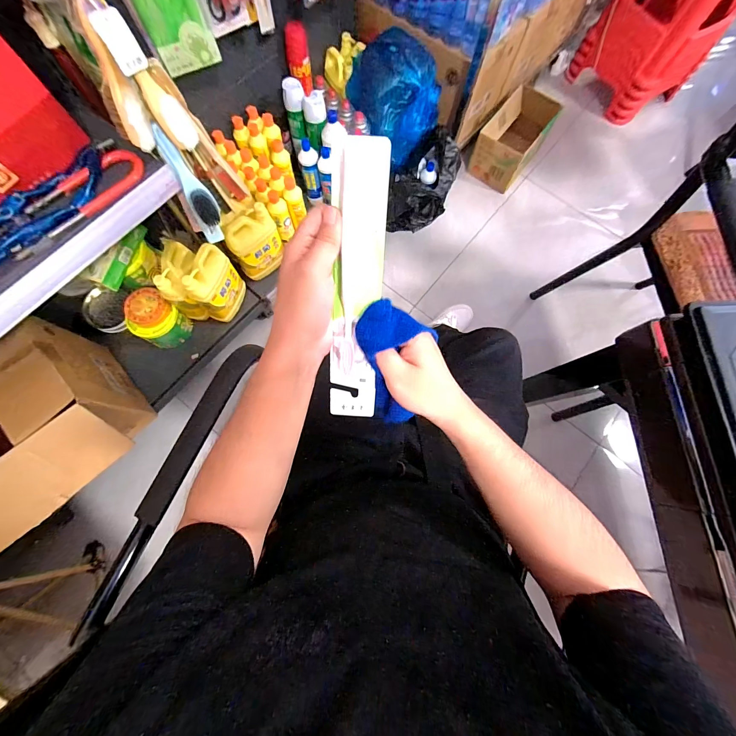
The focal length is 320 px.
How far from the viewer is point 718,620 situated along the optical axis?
37.0 cm

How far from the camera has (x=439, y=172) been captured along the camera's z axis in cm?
110.3

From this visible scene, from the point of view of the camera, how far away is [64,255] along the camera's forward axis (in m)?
0.542

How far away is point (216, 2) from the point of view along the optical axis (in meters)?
0.643

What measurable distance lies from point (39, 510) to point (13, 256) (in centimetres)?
52.6

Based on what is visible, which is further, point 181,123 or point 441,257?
point 441,257

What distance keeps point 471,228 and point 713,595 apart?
1.197m

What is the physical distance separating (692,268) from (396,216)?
0.788 metres

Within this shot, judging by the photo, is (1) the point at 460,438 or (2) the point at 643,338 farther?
(2) the point at 643,338

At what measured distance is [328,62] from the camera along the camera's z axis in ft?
3.344

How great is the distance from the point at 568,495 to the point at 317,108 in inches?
43.09

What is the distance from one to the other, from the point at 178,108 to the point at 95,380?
0.625m

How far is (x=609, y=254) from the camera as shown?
0.838 m

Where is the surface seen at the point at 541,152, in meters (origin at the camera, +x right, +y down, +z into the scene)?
(0.722, -0.895, 1.320)

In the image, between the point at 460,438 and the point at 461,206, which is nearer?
the point at 460,438

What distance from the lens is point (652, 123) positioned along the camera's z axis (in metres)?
1.525

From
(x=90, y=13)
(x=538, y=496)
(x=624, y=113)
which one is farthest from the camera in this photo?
(x=624, y=113)

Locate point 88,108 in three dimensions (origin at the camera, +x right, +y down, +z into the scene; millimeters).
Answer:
(-551, -512, 626)

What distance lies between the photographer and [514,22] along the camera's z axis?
990mm

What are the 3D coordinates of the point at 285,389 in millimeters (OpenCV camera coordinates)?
(-73, 19, 280)

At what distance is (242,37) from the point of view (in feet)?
2.667

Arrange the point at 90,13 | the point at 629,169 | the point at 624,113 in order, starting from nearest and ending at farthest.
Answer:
the point at 90,13 < the point at 624,113 < the point at 629,169

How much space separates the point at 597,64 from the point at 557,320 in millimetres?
1085
